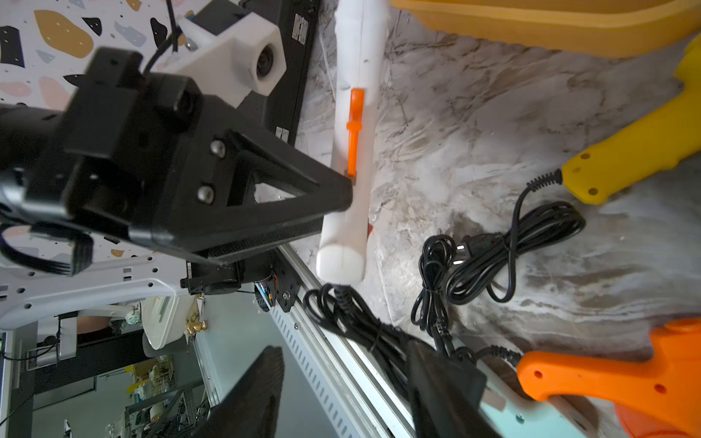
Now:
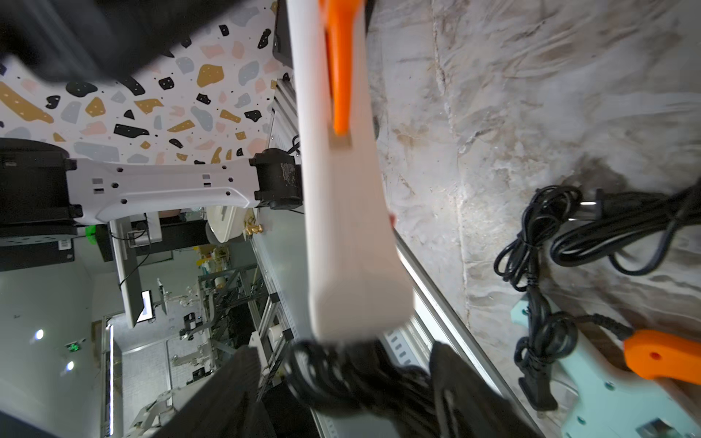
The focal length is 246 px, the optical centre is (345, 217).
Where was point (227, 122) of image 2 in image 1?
hidden
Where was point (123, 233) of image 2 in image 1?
[22, 352]
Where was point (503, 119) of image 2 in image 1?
[397, 191]
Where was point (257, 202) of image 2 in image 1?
[185, 289]
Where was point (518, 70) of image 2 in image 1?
[399, 156]
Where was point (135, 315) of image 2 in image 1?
out of view
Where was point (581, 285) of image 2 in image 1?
[480, 323]
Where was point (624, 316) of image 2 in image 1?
[515, 344]
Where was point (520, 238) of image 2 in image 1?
[423, 286]
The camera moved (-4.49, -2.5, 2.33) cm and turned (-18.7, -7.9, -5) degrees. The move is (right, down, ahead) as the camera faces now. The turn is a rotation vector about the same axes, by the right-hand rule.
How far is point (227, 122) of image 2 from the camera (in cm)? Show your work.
Same point in image 1: hidden, so can't triangulate
Depth ≈ 62.6 cm
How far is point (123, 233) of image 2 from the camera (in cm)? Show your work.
Same point in image 1: (22, 352)
Lens distortion: small, but non-square pixels can throw off triangulation
Depth ≈ 67.9 cm
